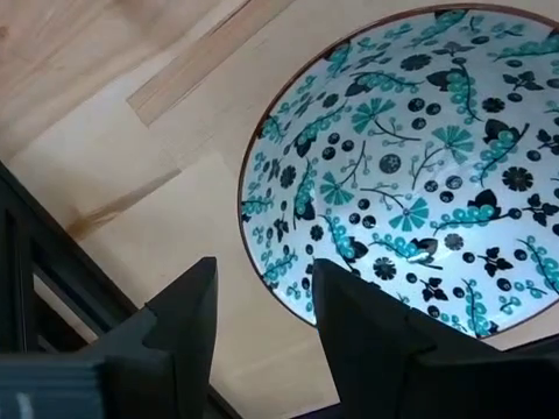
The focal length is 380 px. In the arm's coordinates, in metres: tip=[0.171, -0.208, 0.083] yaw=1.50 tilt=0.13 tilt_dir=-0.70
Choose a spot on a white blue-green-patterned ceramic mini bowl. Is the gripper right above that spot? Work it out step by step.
White blue-green-patterned ceramic mini bowl: pixel (423, 176)
Spot straight below the gripper: (270, 169)
Gap right in the picture ≈ 0.068 m
Gap up in the picture ≈ 0.006 m
Picture right, in the arm's axes = (cos(yaw), sin(yaw)) = (cos(1.50), sin(1.50)) = (0.071, 0.997)
Picture up, in the arm's axes = (-sin(yaw), cos(yaw)) = (-0.997, 0.071)
Move = gap right · picture right + gap up · picture up = 0.068 · (0.071, 0.997) + 0.006 · (-0.997, 0.071) = (-0.001, 0.068) m
Goal = tip + move = (0.171, -0.208) + (-0.001, 0.068) = (0.170, -0.140) m
Distance to move = √((-0.001)² + 0.068²) = 0.068 m
Lined up (within 0.02 m)? 0.068 ≥ 0.02, so no
